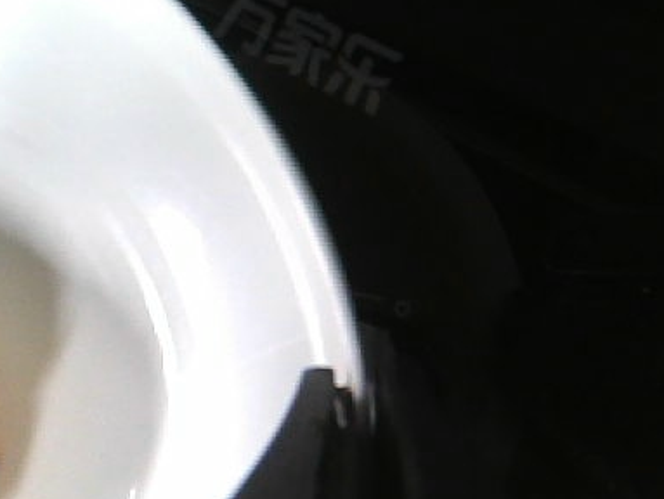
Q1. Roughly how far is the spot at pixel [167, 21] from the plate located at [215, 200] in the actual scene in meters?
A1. ~0.030 m

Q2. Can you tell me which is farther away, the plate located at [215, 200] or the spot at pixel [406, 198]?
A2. the spot at pixel [406, 198]

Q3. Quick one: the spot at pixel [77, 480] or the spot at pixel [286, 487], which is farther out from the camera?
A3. the spot at pixel [77, 480]

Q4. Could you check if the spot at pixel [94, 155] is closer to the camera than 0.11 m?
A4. no

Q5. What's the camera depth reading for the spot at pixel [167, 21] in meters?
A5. ~0.134 m

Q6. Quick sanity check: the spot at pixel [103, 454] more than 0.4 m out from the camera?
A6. no

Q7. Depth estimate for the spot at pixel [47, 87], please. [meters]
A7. ~0.153 m

